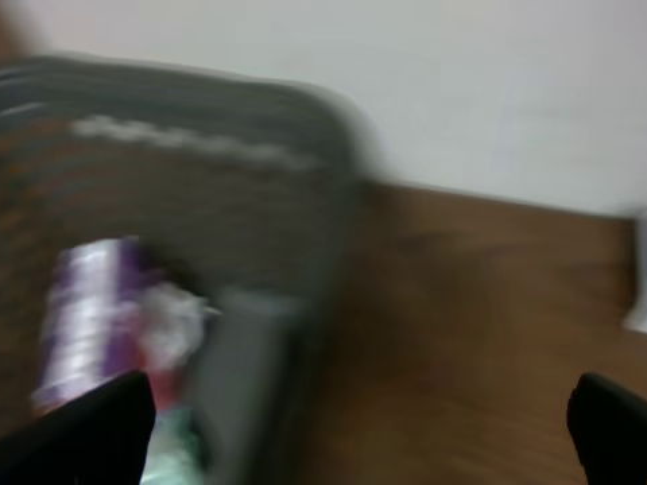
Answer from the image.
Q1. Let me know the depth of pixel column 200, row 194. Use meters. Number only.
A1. 0.38

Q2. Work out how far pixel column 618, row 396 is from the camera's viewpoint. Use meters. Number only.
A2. 0.07

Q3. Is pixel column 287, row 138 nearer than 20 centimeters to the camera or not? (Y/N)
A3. N.

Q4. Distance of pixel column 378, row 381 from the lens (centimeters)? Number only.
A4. 45

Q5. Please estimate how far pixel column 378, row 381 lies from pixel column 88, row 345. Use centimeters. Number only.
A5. 27

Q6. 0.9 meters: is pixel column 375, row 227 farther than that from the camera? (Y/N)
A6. N.

